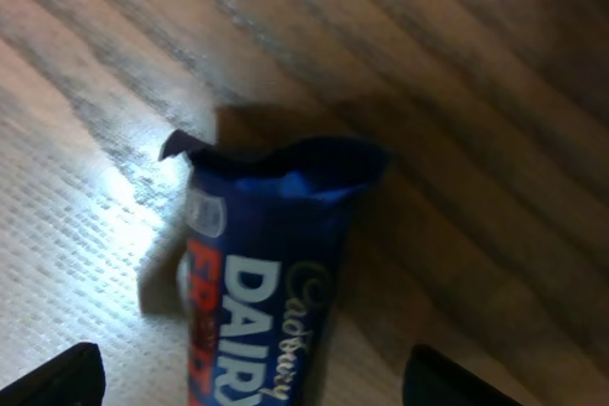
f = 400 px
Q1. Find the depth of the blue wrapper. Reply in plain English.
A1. About 6.9 cm from the camera.

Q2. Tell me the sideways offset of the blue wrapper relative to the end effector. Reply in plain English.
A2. 0.4 cm to the right or so.

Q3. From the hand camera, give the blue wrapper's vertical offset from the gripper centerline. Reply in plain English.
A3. The blue wrapper is 4.4 cm up.

